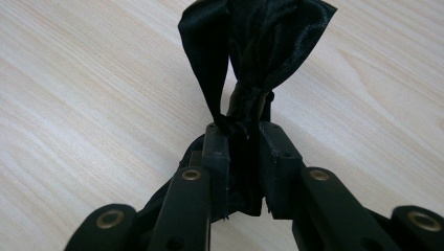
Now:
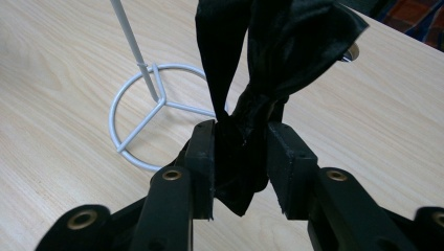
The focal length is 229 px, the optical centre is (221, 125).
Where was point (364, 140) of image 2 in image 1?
out of view
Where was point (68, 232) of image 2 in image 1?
on the gripper
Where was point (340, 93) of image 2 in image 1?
out of view
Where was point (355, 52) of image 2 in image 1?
out of view
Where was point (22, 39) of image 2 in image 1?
out of view
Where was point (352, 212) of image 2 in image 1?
on the gripper
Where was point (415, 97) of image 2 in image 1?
out of view
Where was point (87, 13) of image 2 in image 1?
out of view
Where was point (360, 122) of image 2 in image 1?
out of view
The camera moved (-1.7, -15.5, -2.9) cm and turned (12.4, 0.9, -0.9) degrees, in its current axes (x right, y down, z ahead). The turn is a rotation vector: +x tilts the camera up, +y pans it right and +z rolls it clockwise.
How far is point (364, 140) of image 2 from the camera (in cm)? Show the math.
In image 1: out of view, so can't triangulate
Depth by eye ≈ 26.8 cm
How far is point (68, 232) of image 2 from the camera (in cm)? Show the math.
In image 1: it moves with the camera, so can't triangulate
Depth by eye ≈ 5.4 cm
